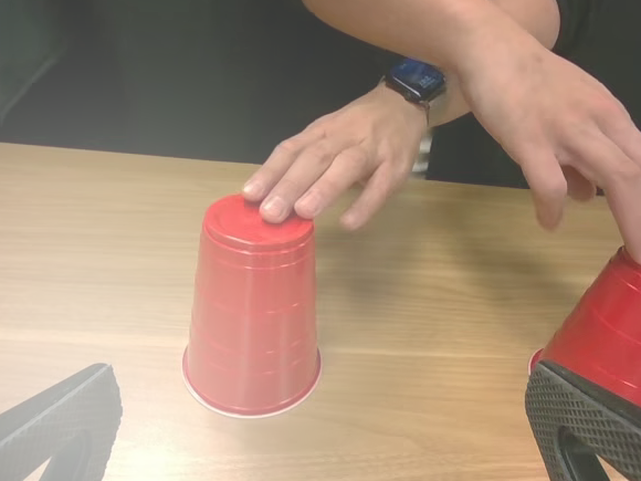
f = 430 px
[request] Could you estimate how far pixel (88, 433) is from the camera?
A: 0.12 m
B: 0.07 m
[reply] B
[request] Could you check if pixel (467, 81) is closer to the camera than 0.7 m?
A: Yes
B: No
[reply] A
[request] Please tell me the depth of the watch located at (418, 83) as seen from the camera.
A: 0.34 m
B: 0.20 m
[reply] A
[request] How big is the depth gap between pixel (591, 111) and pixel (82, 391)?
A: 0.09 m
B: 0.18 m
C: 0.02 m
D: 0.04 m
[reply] B
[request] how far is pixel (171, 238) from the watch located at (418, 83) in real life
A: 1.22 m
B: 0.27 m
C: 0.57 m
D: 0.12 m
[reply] B
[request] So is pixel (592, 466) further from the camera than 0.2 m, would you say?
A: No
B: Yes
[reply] A
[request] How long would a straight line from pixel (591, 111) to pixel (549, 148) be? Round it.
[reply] 0.03 m.
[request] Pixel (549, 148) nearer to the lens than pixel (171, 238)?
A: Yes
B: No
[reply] A
